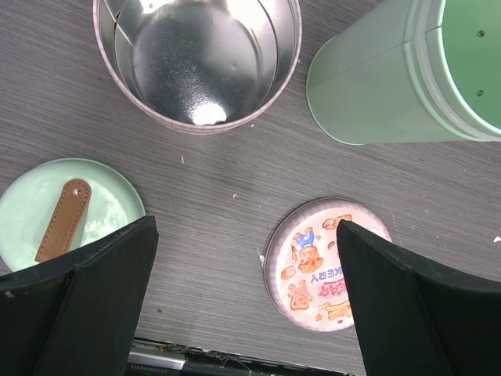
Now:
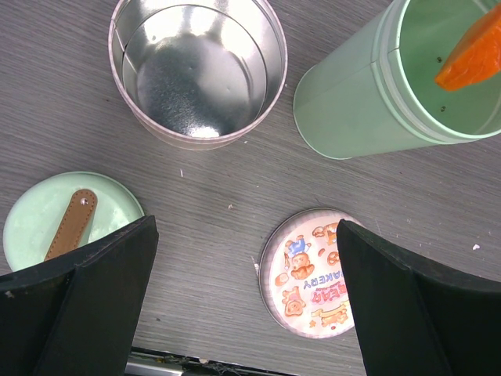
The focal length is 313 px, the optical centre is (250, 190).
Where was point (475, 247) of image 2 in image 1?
[496, 239]
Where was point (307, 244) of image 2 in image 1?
[316, 237]
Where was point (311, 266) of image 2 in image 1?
[320, 259]
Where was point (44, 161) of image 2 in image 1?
[33, 147]
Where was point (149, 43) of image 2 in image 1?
[144, 12]
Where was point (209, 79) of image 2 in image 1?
[212, 54]
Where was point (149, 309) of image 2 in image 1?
[150, 301]
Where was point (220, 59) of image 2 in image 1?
[225, 30]
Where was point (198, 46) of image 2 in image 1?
[200, 15]
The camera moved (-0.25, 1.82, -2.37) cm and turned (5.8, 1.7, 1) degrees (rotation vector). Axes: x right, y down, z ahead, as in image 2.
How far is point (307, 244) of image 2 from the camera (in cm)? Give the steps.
Same point in image 1: (316, 237)
Lens distortion: small
Without the rotation = (316, 237) rotated by (-5.8, -1.7, -1) degrees = (309, 269)
Disparity in y = 269 - 244 = 25 px
Pixels from centre = 269 - 190 = 79 px
Depth = (focal length * move down - pixels from centre * move ahead) / disparity = (313 * 1.82 - 79 * (-2.37)) / 25 = (569.66 - (-187.23)) / 25 = 756.89 / 25 = 30.3 cm
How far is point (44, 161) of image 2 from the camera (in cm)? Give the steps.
Same point in image 1: (33, 147)
Lens distortion: small
Without the rotation = (33, 147) rotated by (-5.8, -1.7, -1) degrees = (20, 182)
Disparity in x = 20 - 44 = -24 px
Pixels from centre = 20 - 250 = -230 px
Depth = (focal length * move right - pixels from centre * move ahead) / disparity = (313 * (-0.25) - (-230) * (-2.37)) / (-24) = (-78.25 - 545.1) / (-24) = -623.35 / (-24) = 26.0 cm
